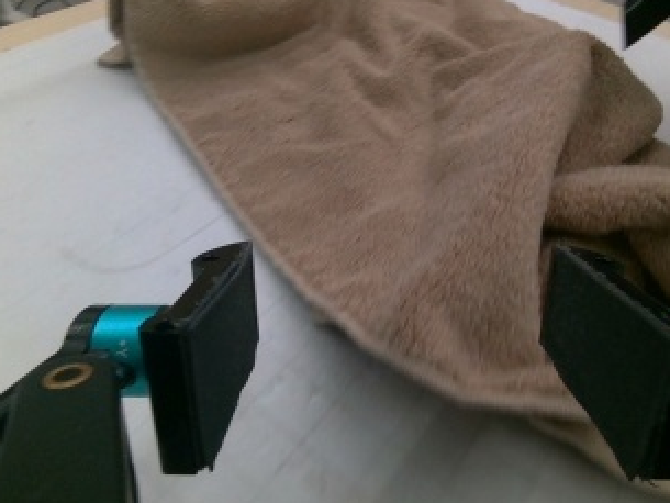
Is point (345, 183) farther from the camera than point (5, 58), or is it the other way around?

It would be point (5, 58).

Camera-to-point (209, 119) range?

That's 28.1 cm.

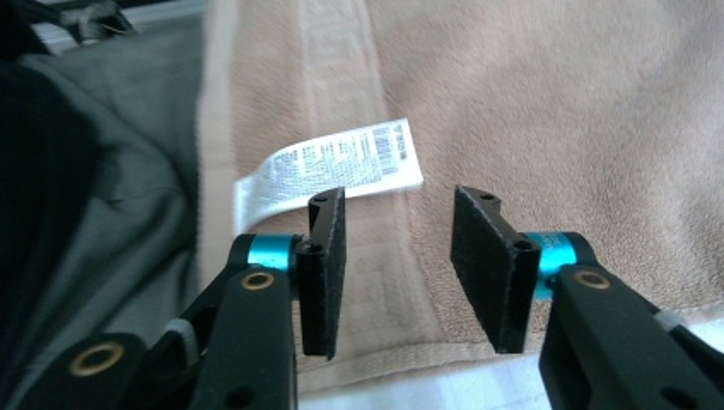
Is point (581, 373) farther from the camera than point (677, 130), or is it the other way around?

It would be point (677, 130).

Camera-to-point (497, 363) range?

That's 14.0 cm.

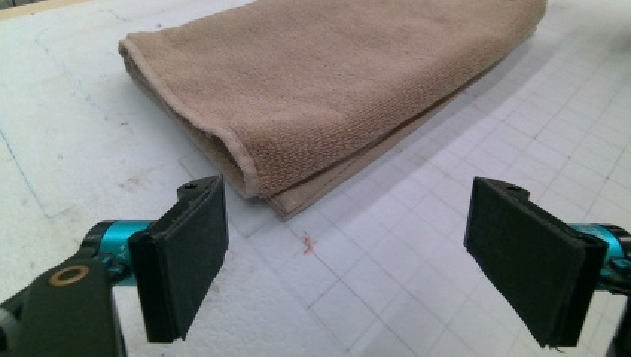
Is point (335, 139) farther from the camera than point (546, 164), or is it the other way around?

It would be point (546, 164).

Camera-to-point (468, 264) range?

That's 16.2 cm.

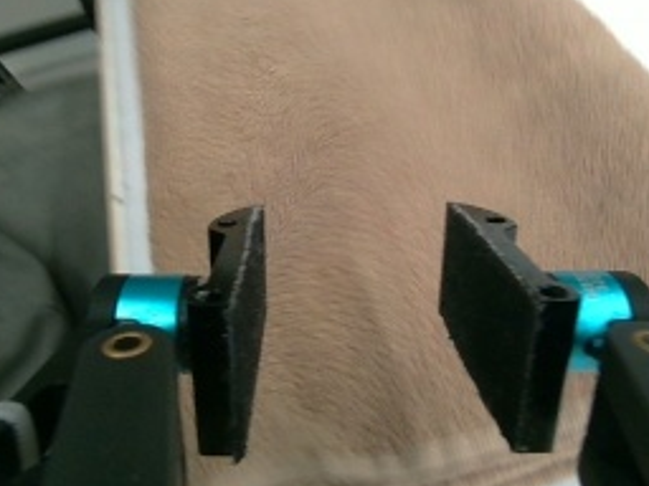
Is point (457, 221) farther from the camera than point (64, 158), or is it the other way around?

It would be point (64, 158).

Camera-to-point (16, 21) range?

That's 128.0 cm.

